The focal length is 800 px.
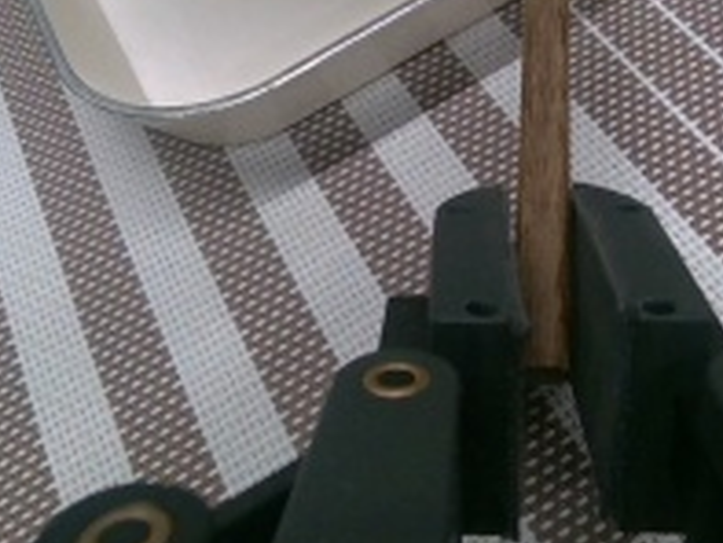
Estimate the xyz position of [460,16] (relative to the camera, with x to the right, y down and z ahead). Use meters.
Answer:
(0.018, -0.046, 0.139)

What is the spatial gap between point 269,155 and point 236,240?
17 millimetres

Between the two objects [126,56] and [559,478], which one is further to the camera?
[126,56]

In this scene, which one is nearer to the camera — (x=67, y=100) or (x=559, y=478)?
(x=559, y=478)

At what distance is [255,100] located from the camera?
128 mm

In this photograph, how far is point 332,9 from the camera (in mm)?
153

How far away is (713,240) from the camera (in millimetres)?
115

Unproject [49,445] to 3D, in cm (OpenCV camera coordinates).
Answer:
(-4.7, 2.6, 12.8)

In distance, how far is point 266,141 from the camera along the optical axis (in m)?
0.145

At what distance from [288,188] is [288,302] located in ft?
0.071

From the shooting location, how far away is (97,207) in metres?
0.148

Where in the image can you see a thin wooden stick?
(548, 45)

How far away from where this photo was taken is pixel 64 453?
0.127 m

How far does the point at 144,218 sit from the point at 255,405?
0.042 meters

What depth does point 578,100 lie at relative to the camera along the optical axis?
133 millimetres

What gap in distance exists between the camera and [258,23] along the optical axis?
0.512ft

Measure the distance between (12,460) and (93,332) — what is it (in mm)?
22

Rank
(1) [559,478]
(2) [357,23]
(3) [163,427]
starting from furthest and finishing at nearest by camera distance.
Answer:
(2) [357,23], (3) [163,427], (1) [559,478]

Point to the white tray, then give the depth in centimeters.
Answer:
[229, 45], 15.5 centimeters
